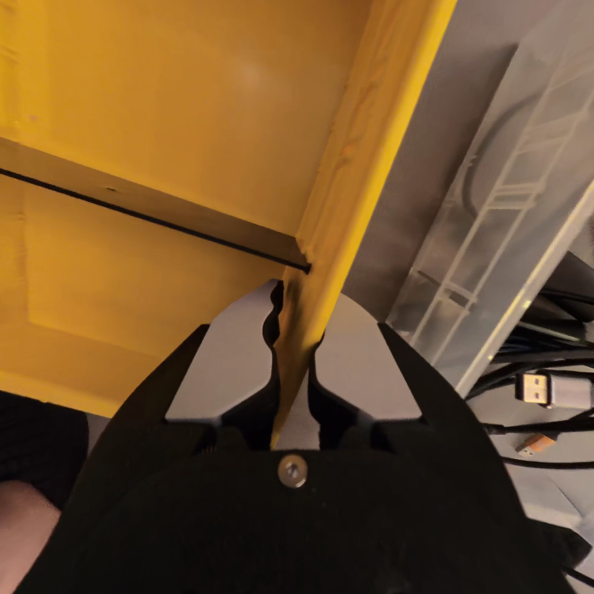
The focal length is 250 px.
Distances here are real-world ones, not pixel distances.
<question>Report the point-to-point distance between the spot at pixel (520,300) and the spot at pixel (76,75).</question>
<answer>0.247 m</answer>
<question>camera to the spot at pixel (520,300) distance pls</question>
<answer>0.082 m</answer>
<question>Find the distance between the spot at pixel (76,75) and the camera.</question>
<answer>0.144 m</answer>
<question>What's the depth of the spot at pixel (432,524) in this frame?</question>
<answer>0.043 m</answer>
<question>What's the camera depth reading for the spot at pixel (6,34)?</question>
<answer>0.134 m</answer>
